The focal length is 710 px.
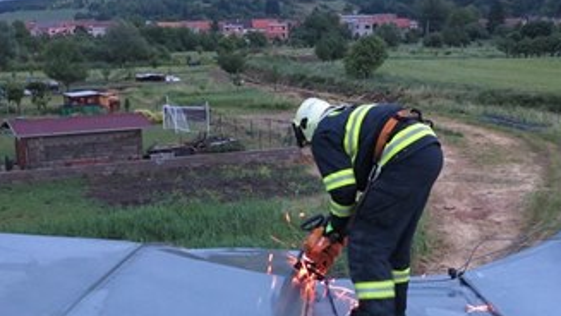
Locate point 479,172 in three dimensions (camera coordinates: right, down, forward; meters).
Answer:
(5.49, 0.40, 19.51)

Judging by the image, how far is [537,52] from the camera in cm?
5991

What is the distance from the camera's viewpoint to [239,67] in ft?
169

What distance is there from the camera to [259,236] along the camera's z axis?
1194cm

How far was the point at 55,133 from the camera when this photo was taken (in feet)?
70.8

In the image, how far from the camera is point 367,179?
4.14m

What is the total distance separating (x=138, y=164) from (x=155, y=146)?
2.67m

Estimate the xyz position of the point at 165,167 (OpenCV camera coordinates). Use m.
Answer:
(-3.49, 0.29, 21.68)

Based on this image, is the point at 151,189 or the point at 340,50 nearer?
the point at 151,189

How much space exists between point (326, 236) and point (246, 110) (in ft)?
105

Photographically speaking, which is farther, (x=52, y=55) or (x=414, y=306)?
(x=52, y=55)

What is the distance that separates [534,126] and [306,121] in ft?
78.7

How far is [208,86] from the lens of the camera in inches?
1891

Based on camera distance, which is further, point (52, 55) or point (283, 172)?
point (52, 55)

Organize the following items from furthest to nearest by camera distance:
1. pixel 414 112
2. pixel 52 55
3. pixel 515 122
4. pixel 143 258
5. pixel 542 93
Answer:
pixel 52 55 → pixel 542 93 → pixel 515 122 → pixel 414 112 → pixel 143 258

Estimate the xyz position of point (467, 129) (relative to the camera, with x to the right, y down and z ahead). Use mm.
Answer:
(7182, -1082, 27262)

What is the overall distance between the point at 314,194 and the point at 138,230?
234 inches

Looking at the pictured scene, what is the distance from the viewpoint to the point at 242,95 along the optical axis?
4222 centimetres

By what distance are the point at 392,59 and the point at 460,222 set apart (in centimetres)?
4572

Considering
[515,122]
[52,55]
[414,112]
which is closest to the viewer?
[414,112]

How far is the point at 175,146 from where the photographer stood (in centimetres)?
2361

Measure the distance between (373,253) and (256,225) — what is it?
8717 millimetres

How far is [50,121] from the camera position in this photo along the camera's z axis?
73.0ft
